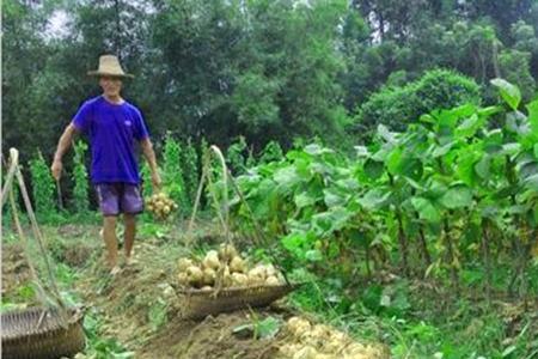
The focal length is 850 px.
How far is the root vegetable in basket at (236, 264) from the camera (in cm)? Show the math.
Opposite edges: (237, 255), (237, 272)
Physical size ~ 7.9 cm
Size in pixels = 272 - 255 = 17 px
Distance from the camera = focal length * physical size / size in pixels = 850 * 7.9 / 17 = 395.0 cm
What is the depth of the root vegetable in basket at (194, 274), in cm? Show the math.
Opposite edges: (194, 265), (194, 286)
Physical size ~ 9.9 cm
Size in pixels = 286 - 265 = 21 px
Distance from the camera = focal length * physical size / size in pixels = 850 * 9.9 / 21 = 400.7 cm
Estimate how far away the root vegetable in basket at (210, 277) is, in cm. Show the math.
Opposite edges: (210, 268), (210, 285)
Physical size ~ 8.4 cm
Size in pixels = 285 - 268 = 17 px
Distance from the camera = focal length * physical size / size in pixels = 850 * 8.4 / 17 = 420.0 cm
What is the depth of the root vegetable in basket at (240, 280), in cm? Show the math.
Opposite edges: (231, 278), (247, 278)
Physical size ~ 7.6 cm
Size in pixels = 247 - 231 = 16 px
Distance from the camera = focal length * physical size / size in pixels = 850 * 7.6 / 16 = 403.8 cm
